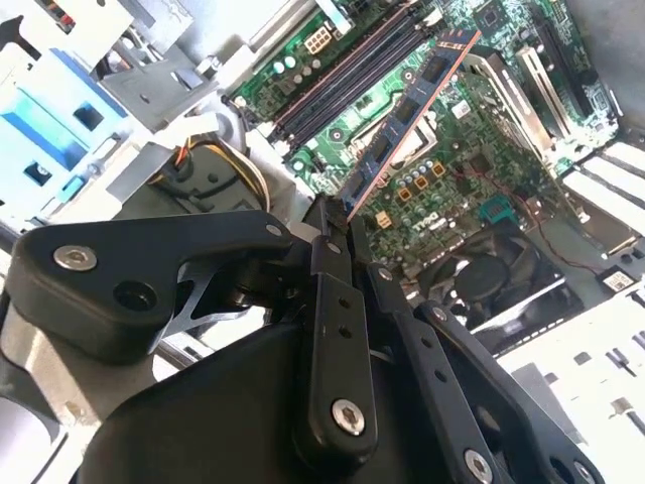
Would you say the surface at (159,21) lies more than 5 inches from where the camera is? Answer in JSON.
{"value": true}
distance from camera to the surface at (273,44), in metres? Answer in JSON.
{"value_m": 0.320}
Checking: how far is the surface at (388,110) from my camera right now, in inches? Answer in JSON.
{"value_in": 13.1}
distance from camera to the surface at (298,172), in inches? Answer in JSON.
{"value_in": 14.3}
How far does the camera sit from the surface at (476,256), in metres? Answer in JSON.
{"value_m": 0.325}
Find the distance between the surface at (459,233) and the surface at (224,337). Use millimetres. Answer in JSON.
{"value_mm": 252}
